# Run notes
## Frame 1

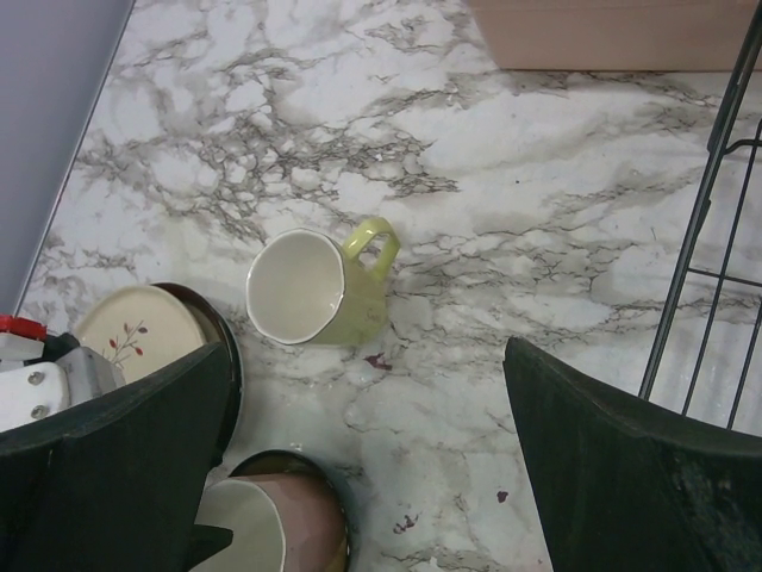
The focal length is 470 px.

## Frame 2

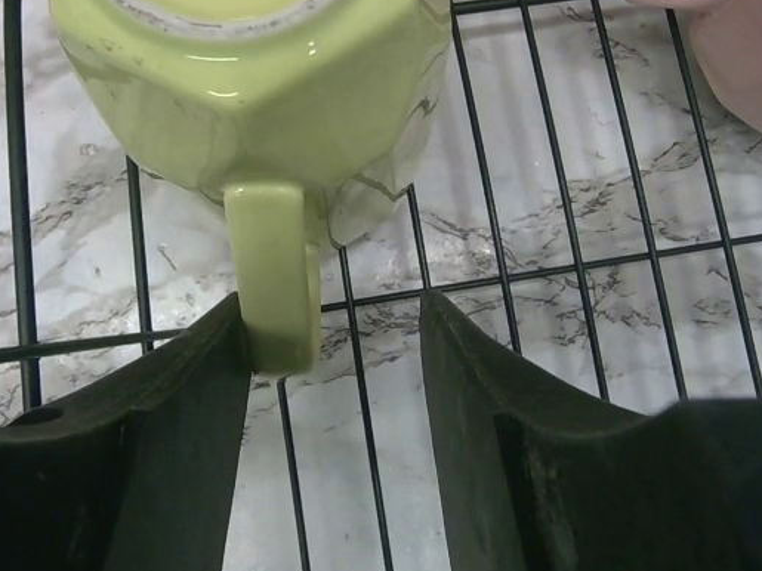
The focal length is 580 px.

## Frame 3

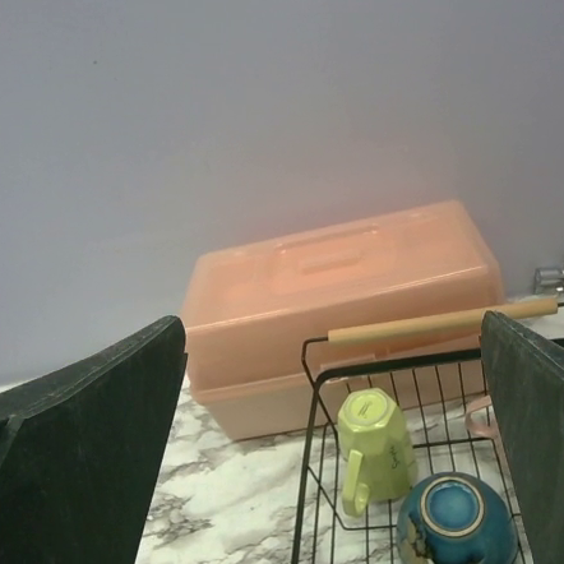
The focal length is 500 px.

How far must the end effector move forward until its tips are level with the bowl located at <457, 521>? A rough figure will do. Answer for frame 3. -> 3 cm.
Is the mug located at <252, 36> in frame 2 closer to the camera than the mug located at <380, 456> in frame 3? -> Yes.
